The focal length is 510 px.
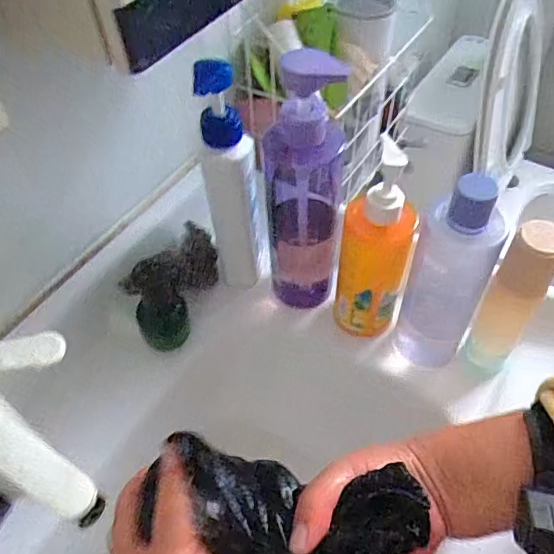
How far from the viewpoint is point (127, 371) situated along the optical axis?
1.775ft

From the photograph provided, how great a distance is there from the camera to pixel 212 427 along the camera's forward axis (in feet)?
1.776

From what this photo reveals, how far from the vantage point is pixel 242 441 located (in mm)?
538

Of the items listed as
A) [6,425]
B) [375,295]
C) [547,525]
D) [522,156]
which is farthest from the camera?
[522,156]

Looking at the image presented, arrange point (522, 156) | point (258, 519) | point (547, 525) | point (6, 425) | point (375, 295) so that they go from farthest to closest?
point (522, 156) → point (375, 295) → point (6, 425) → point (258, 519) → point (547, 525)

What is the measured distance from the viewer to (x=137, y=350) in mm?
543

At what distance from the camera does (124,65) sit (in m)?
0.325

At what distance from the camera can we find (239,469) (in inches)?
12.50

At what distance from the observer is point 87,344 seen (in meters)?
0.536

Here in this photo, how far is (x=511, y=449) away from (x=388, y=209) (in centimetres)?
19.8

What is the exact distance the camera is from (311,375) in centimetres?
54.9

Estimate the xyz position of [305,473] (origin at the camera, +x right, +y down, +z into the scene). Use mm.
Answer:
(29, 202, 524)

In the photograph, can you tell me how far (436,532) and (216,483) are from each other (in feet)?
0.453

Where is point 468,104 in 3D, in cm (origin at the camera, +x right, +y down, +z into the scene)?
(43.9, -39.5, 117.2)

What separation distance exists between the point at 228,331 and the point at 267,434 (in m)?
0.117

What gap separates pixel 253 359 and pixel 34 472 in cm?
25.6

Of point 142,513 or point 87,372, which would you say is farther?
point 87,372

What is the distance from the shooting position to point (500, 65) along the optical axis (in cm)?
105.2

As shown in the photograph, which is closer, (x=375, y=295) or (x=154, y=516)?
(x=154, y=516)

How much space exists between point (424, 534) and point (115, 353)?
35.8 centimetres

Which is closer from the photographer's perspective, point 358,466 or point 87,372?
point 358,466

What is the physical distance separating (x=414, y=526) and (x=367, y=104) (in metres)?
0.527

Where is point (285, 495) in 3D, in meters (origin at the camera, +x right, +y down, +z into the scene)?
(0.005, 0.132, 0.310)
